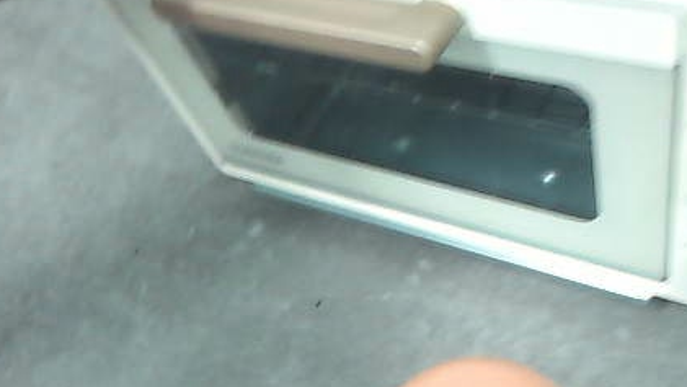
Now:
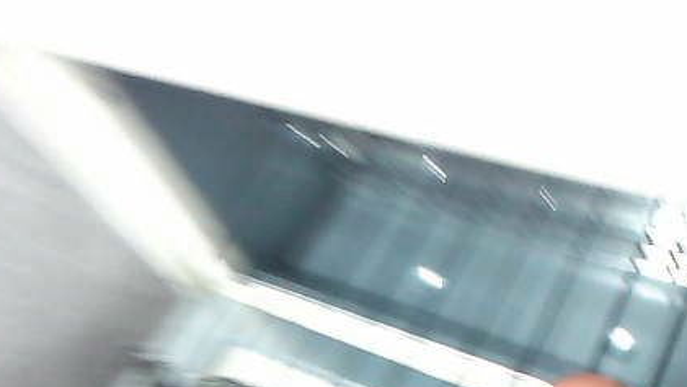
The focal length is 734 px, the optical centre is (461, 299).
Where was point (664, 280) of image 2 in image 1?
hidden
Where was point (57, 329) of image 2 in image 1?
[113, 199]
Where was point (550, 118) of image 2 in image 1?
out of view
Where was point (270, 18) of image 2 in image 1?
out of view
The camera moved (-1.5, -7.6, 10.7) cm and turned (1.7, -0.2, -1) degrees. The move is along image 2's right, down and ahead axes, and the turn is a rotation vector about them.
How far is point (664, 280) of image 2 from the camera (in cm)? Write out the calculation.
In image 1: hidden, so can't triangulate
Estimated depth: about 34.6 cm
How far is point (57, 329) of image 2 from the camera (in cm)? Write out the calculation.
In image 1: (113, 199)
Lens distortion: small
Without the rotation = (113, 199) rotated by (-1.7, 0.2, 1) degrees = (119, 215)
Disparity in y = 215 - 329 = -114 px
Pixels from centre = 215 - 299 = -84 px
Depth = (focal length * move down - pixels from centre * move ahead) / disparity = (734 * (-7.6) - (-84) * 10.7) / (-114) = (-5578.4 - (-898.8)) / (-114) = -4679.6 / (-114) = 41.0 cm
